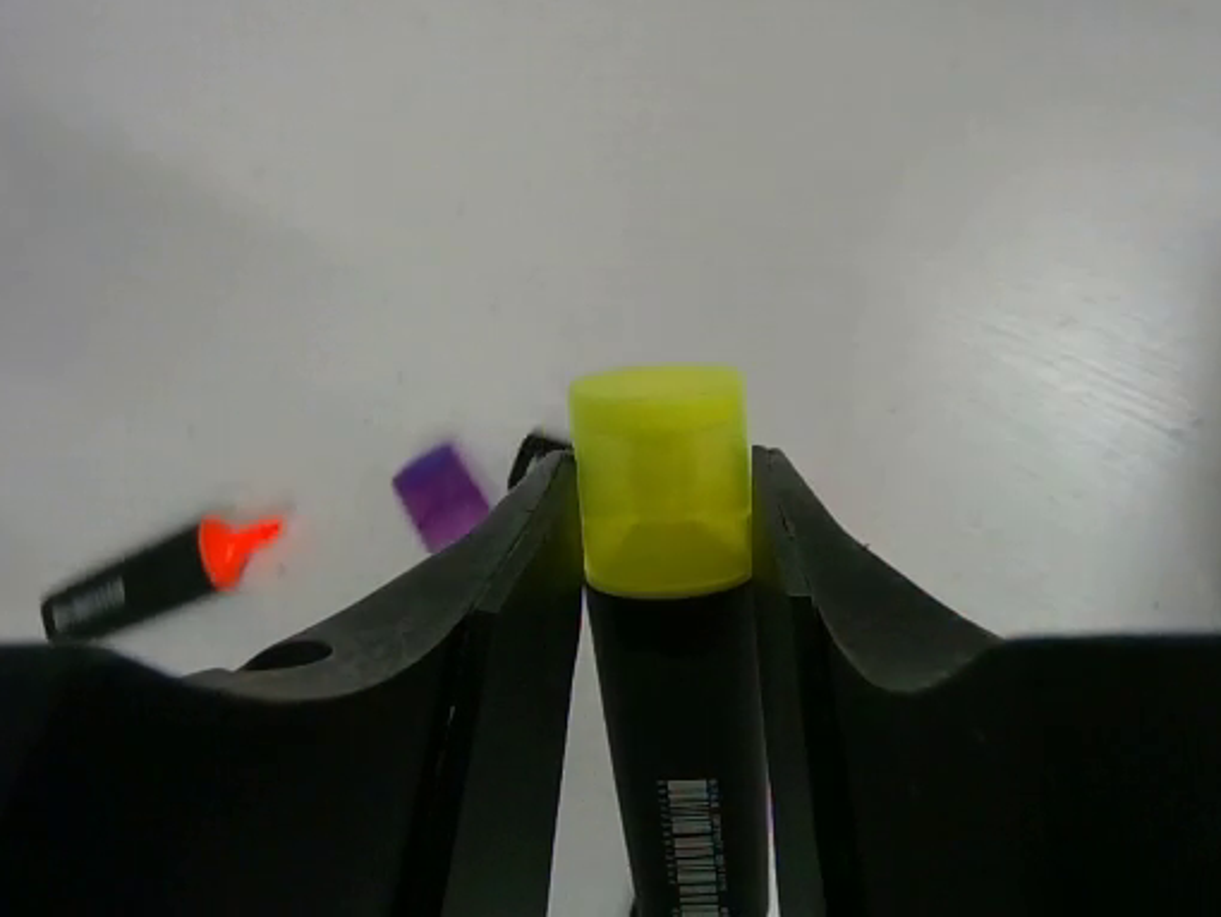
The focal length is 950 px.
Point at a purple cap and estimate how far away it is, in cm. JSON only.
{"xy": [441, 496], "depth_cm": 32.0}
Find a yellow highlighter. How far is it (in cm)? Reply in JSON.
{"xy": [659, 432], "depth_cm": 13.0}
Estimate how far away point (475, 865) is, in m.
0.071
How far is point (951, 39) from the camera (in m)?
0.329
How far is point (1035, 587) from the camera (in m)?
0.295
